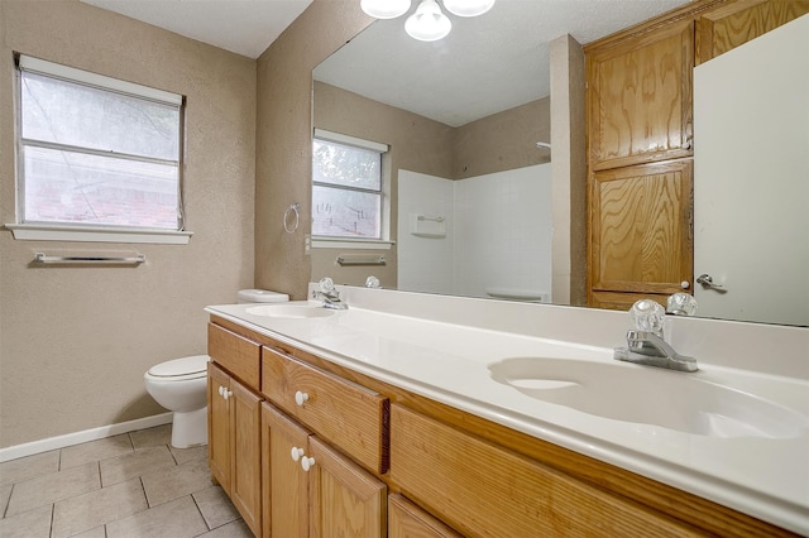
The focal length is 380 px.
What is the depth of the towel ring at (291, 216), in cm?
227.5
